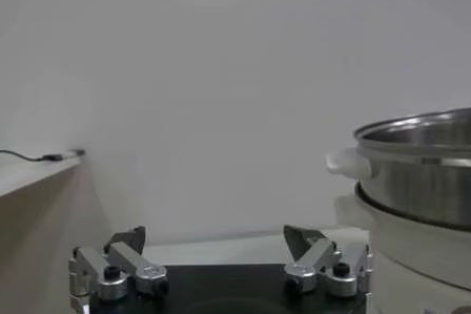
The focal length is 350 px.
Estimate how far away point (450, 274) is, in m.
0.304
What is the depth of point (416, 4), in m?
0.607
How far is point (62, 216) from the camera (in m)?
0.771
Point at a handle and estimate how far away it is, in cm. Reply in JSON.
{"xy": [345, 162], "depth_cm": 39.7}
